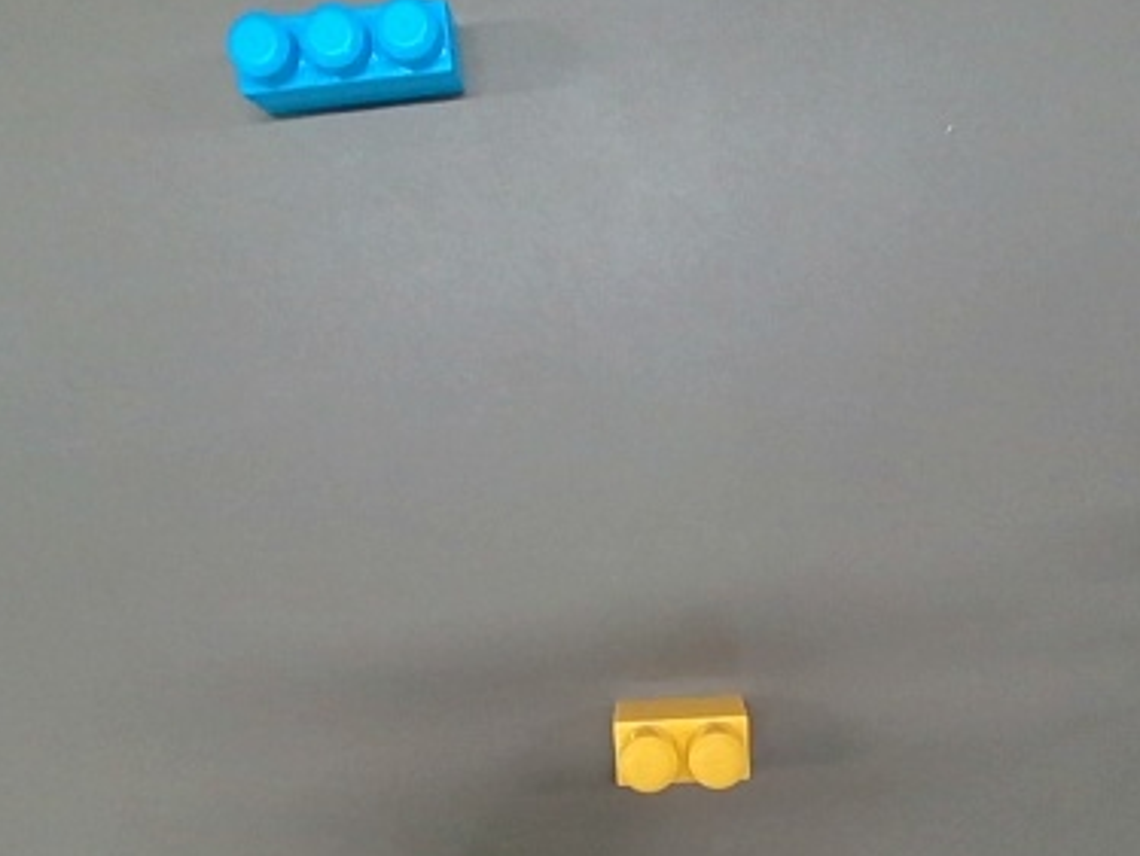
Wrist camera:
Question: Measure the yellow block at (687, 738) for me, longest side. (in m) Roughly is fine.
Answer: 0.06

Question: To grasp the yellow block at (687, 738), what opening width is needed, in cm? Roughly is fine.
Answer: 4

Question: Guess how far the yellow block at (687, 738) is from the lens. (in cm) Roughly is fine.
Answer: 56

